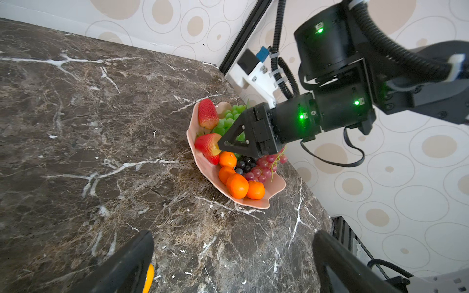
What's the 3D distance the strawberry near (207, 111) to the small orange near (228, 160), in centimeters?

10.6 centimeters

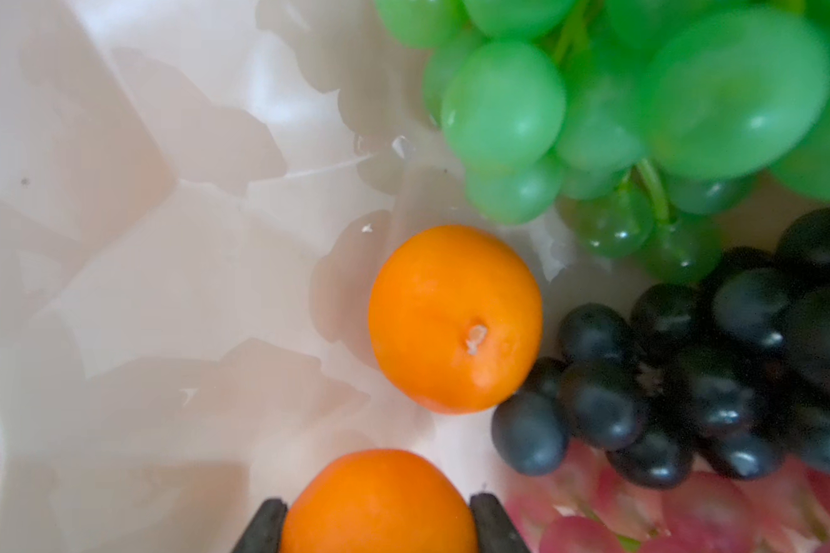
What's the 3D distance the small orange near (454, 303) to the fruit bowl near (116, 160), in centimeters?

7.4 centimeters

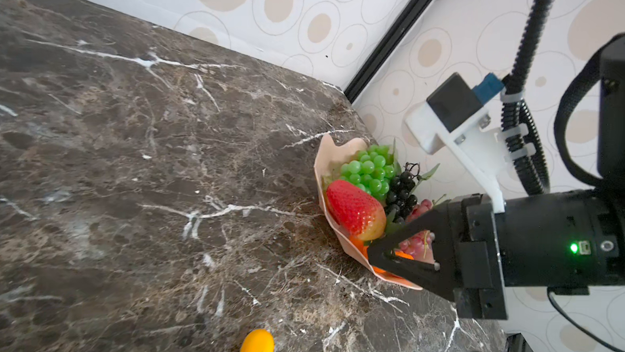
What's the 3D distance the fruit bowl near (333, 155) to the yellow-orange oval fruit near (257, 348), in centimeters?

28.6 centimeters

